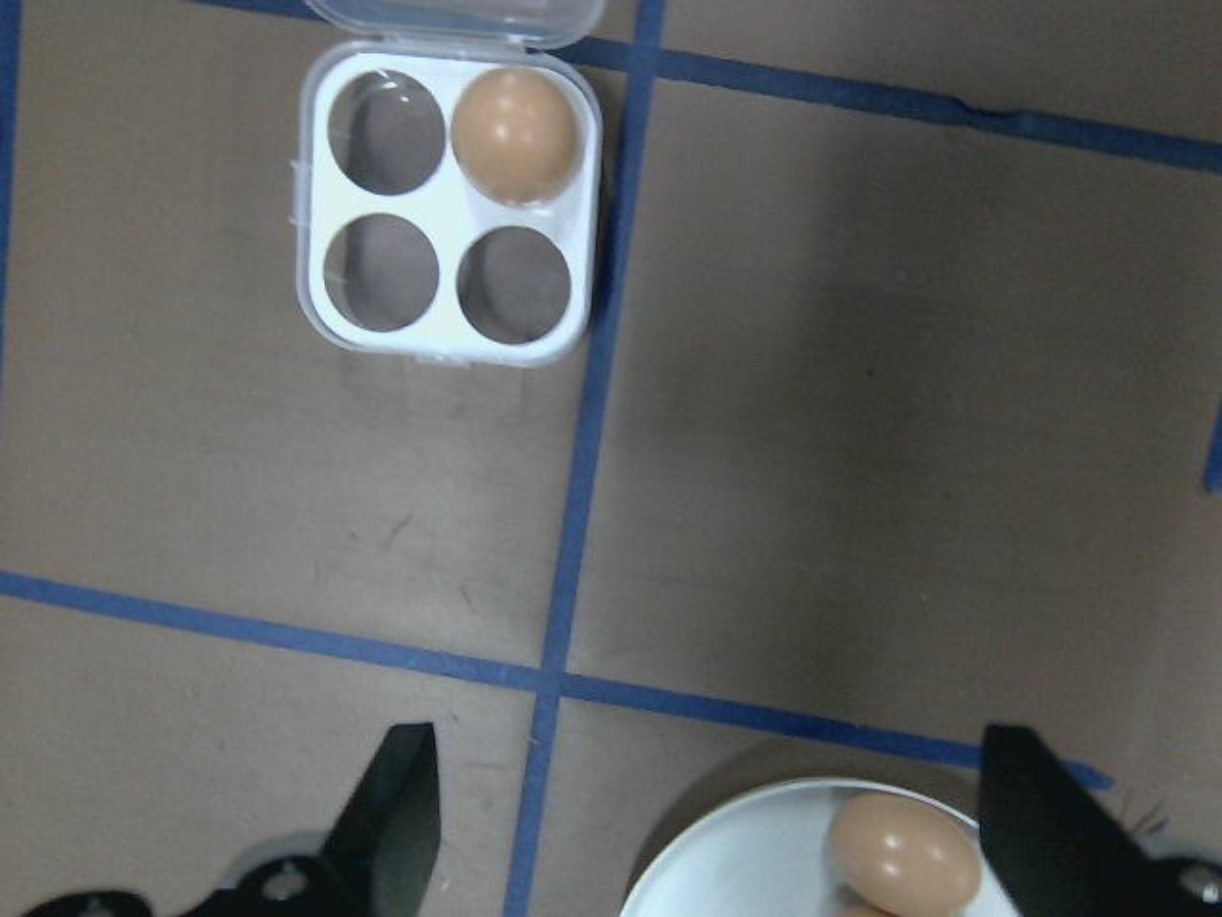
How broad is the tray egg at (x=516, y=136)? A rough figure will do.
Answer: 4 centimeters
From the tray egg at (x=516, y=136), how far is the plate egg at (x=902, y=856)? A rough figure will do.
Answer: 29 centimeters
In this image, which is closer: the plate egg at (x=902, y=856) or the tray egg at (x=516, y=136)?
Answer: the tray egg
